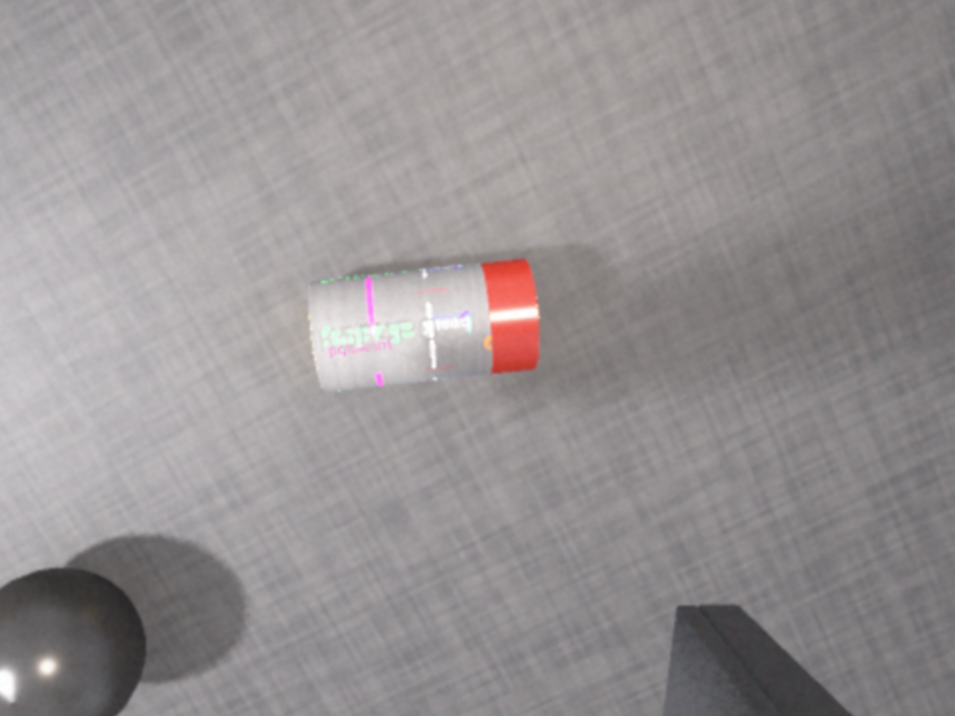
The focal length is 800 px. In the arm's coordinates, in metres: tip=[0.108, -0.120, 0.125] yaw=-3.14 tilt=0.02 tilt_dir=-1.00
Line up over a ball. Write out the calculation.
Ball: at (50, 657)
Where the gripper would land: (335, 435)
Gap right in the picture ≈ -0.059 m
Gap up in the picture ≈ -0.043 m
Picture right, in the arm's axes = (cos(yaw), sin(yaw)) = (cos(-3.14), sin(-3.14)) = (-1.000, -0.002)
Picture up, in the arm's axes = (-sin(yaw), cos(yaw)) = (0.002, -1.000)
Move = gap right * picture right + gap up * picture up = -0.059 * (-1.000, -0.002) + (-0.043) * (0.002, -1.000) = (0.059, 0.043) m
Goal = tip + move = (0.108, -0.120) + (0.059, 0.043) = (0.167, -0.077) m
Distance to move = sqrt(0.059^2 + 0.043^2) = 0.073 m
Lined up before the move (within 0.02 m)? 0.073 >= 0.02, so no
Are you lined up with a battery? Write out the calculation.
Battery: at (424, 325)
Where the gripper would land: (335, 435)
Gap right in the picture ≈ 0.021 m
Gap up in the picture ≈ 0.033 m
Picture right, in the arm's axes = (cos(yaw), sin(yaw)) = (cos(-3.14), sin(-3.14)) = (-1.000, -0.002)
Picture up, in the arm's axes = (-sin(yaw), cos(yaw)) = (0.002, -1.000)
Move = gap right * picture right + gap up * picture up = 0.021 * (-1.000, -0.002) + 0.033 * (0.002, -1.000) = (-0.021, -0.033) m
Goal = tip + move = (0.108, -0.120) + (-0.021, -0.033) = (0.087, -0.153) m
Distance to move = sqrt((-0.021)^2 + (-0.033)^2) = 0.039 m
Lined up (within 0.02 m)? 0.039 >= 0.02, so no
